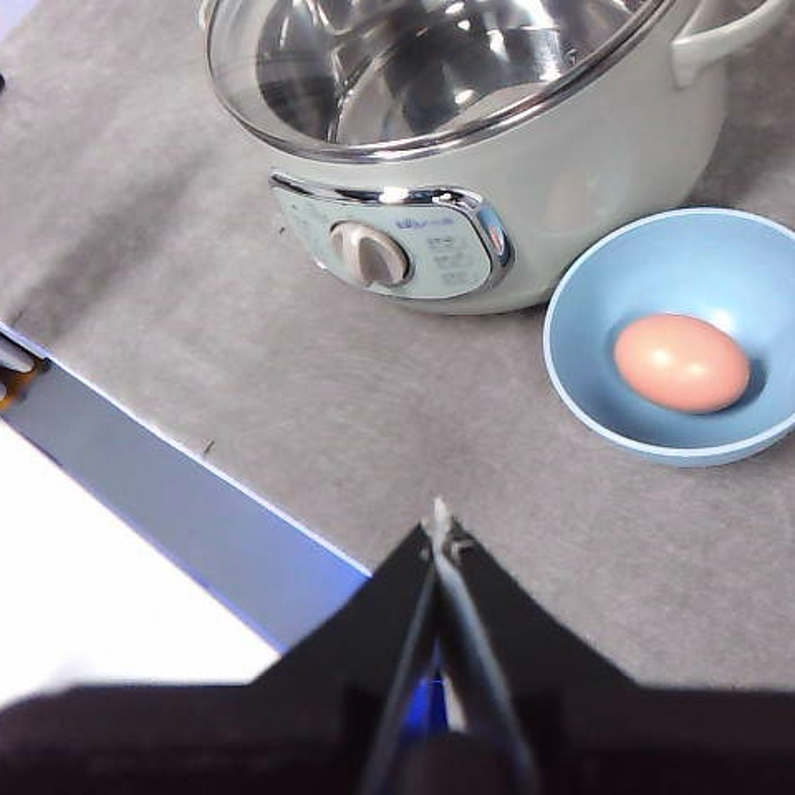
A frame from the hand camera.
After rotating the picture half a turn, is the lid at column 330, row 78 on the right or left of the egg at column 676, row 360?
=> Right.
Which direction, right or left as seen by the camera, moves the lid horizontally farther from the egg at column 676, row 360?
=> Left.
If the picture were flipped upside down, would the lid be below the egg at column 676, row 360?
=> Yes.
